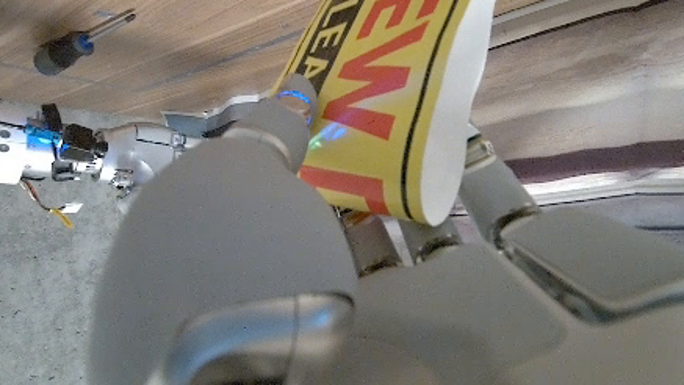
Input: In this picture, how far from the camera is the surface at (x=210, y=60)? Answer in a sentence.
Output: Along the camera's viewing axis, the surface at (x=210, y=60) is 59.8 cm out.
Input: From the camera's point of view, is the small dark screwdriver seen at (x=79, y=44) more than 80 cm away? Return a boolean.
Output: false
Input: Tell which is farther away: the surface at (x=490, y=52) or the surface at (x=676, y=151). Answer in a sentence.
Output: Looking at the surface at (x=490, y=52) and the surface at (x=676, y=151), the one further back is the surface at (x=490, y=52).
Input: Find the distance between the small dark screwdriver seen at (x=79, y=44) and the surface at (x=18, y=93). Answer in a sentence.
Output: A string stretched from the small dark screwdriver seen at (x=79, y=44) to the surface at (x=18, y=93) would measure 35.3 cm.
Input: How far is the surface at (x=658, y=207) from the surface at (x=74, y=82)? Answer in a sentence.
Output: The direct distance between the surface at (x=658, y=207) and the surface at (x=74, y=82) works out to 95.1 cm.
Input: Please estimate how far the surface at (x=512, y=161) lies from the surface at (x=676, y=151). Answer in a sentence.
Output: Measured in 3D, the distance from the surface at (x=512, y=161) to the surface at (x=676, y=151) is 18.0 cm.
